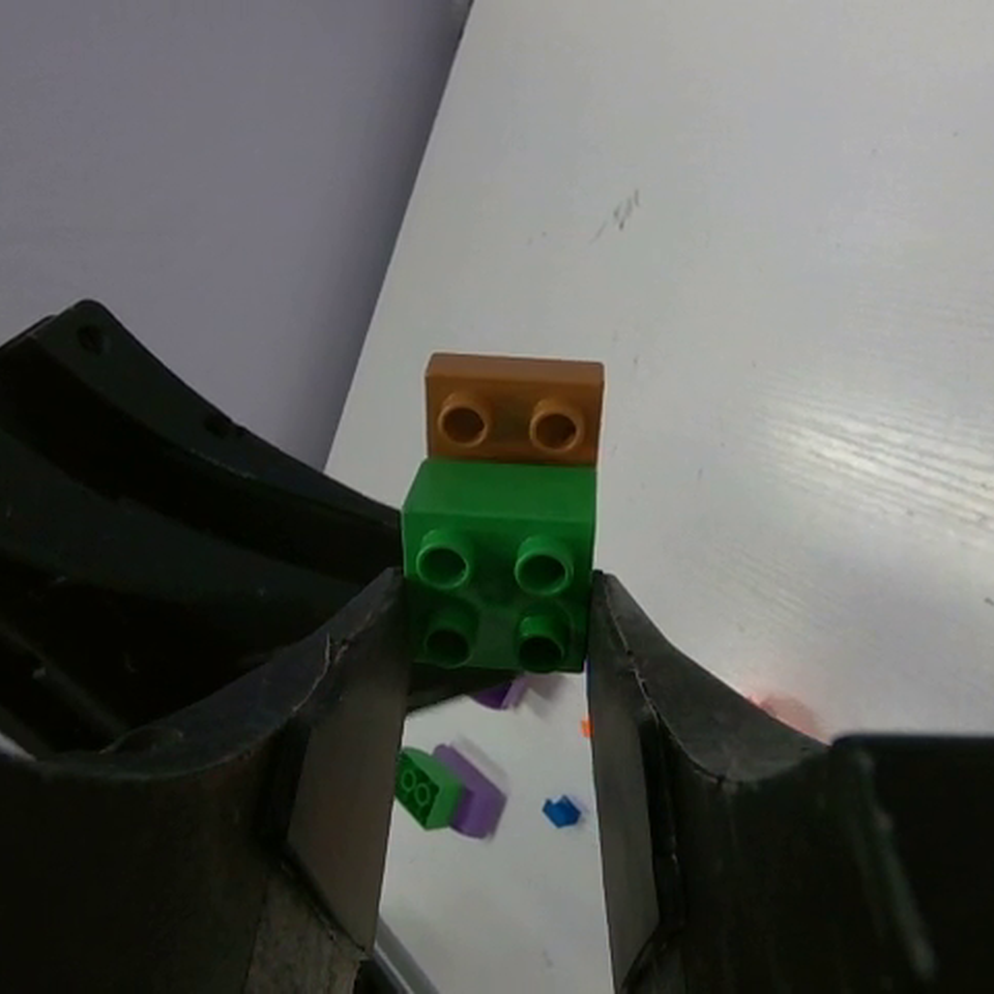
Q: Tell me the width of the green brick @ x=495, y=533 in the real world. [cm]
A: 3.1 centimetres.
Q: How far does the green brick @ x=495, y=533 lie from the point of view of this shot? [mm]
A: 132 millimetres.
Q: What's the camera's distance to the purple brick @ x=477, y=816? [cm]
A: 51.6 centimetres.
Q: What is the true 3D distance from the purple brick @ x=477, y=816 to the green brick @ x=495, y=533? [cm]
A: 43.4 centimetres.
